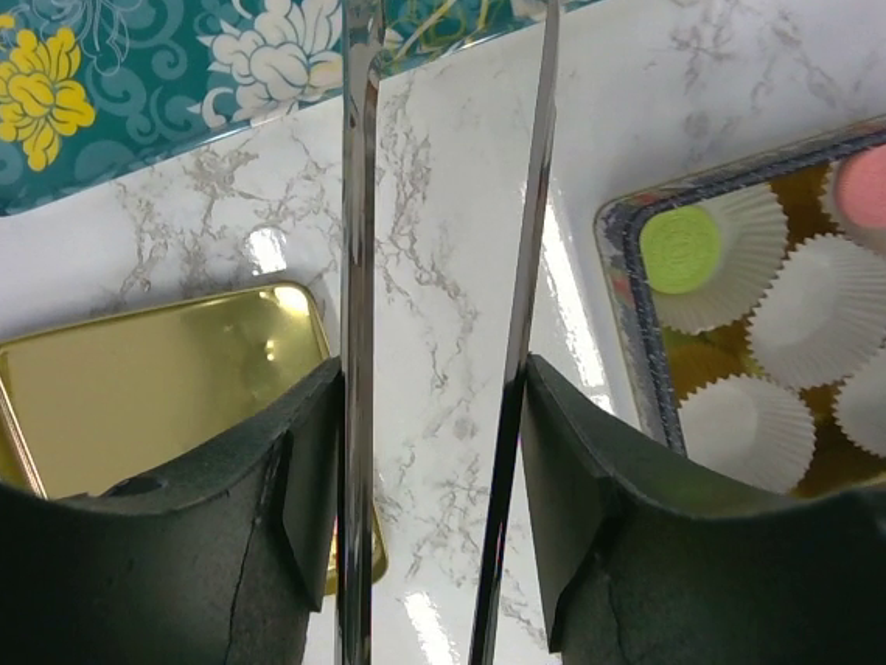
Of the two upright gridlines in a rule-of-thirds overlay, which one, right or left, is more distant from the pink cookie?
left
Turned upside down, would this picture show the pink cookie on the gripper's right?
no
